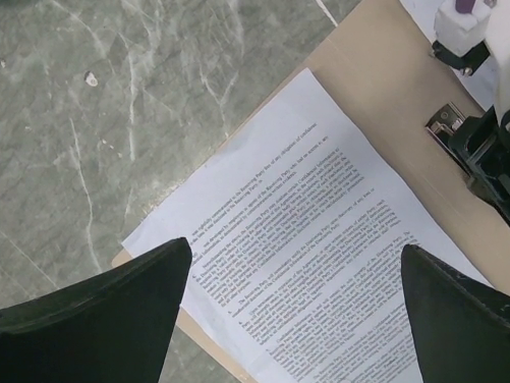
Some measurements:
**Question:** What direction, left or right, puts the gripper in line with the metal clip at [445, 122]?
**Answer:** Confirmed: right.

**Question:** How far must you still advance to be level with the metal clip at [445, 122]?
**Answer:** Something like 17.4 centimeters.

